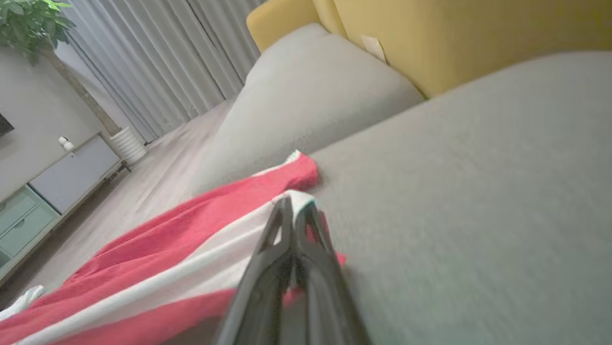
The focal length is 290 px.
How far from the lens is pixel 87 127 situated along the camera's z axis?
10.460 ft

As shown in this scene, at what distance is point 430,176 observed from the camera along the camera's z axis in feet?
0.85

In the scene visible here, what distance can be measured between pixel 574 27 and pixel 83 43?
4.52 m

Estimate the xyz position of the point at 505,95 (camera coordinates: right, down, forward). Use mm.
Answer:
(213, -82, 322)

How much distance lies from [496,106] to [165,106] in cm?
419.3

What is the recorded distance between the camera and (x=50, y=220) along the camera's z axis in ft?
6.64

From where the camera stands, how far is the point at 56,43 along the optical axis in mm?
2786

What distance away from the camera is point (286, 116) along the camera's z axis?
2.209ft

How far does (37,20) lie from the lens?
2.59 m

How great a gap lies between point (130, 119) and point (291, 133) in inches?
161.72

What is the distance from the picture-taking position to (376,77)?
659mm

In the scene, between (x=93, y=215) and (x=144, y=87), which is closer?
(x=93, y=215)

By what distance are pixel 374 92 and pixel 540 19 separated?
0.890 feet

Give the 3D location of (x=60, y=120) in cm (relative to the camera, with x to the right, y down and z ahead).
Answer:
(-256.1, -54.6, 289.6)

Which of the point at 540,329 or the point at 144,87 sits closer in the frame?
the point at 540,329

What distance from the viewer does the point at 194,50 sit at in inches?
140.41
